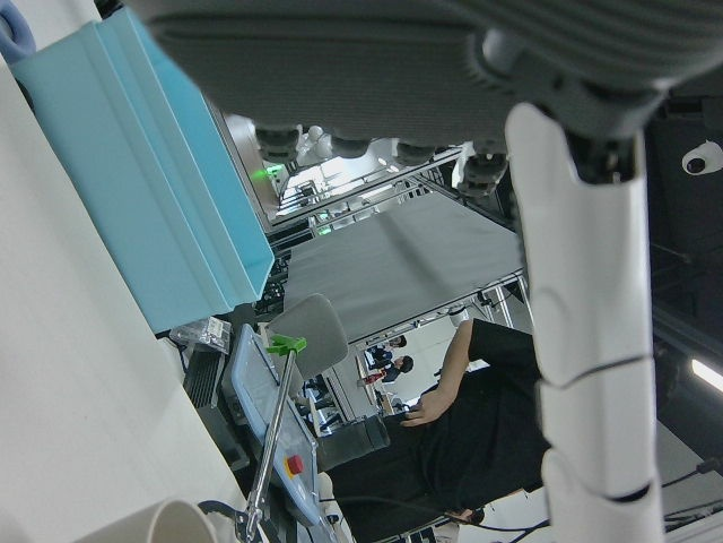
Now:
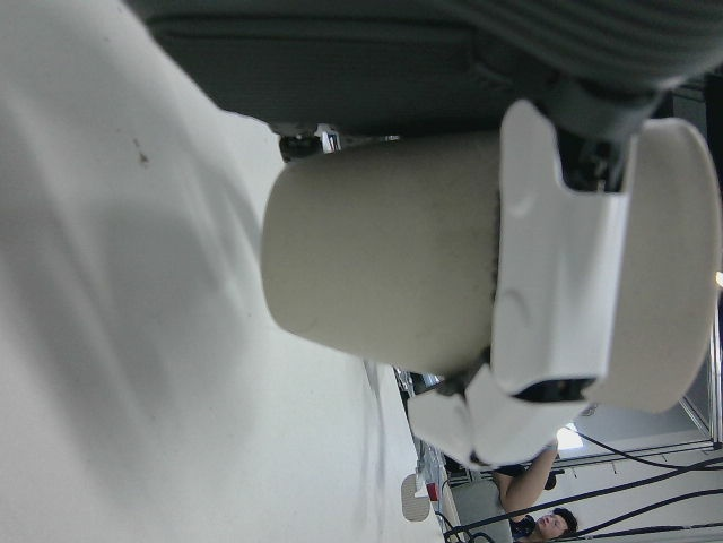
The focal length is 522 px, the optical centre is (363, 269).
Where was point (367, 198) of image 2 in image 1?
out of view
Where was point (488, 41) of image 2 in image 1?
on the gripper
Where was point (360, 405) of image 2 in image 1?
out of view
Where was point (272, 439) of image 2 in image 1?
out of view
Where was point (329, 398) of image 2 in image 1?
out of view
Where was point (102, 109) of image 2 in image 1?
out of view
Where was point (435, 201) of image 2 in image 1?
out of view
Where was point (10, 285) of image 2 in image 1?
out of view
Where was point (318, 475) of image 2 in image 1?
out of view
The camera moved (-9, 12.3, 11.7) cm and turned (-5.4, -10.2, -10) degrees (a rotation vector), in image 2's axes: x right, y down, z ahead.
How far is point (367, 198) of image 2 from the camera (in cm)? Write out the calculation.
Same point in image 1: out of view, so can't triangulate
Depth ~ 11.4 cm
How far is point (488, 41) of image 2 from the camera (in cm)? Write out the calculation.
Same point in image 1: it moves with the camera, so can't triangulate
Depth ~ 7.0 cm
